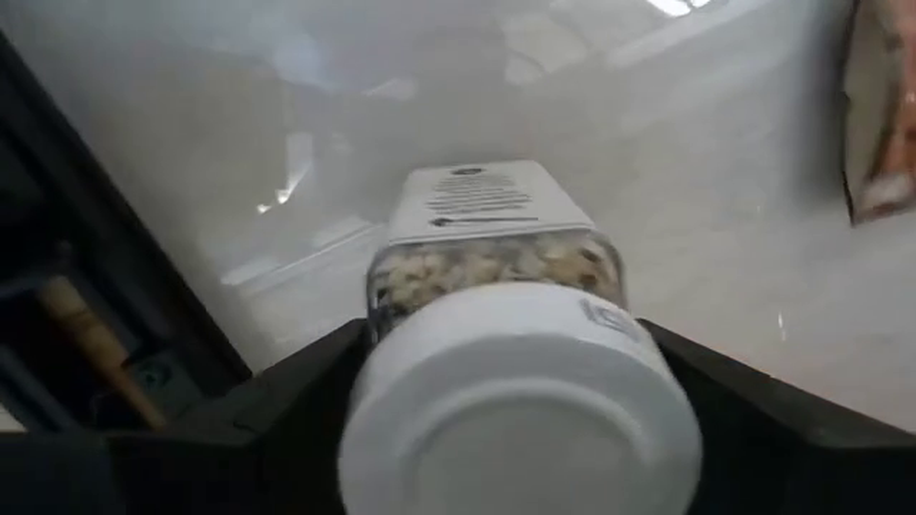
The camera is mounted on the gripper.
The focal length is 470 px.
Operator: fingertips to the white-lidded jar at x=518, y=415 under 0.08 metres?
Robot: Yes.
